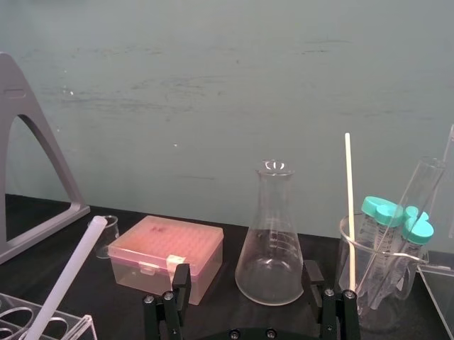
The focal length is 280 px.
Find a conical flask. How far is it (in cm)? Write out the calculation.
Position in the image: (269, 244)
Endpoints: (266, 161), (269, 305)
Size in the image = √((269 − 266)² + (305 − 161)²) = 144 px
True size ≈ 15.8 cm
Distance = focal length × true size ÷ size in the image = 280 × 15.8 ÷ 144 = 30.7 cm
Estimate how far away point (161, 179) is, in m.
0.81
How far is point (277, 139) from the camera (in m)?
0.67
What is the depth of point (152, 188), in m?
0.82
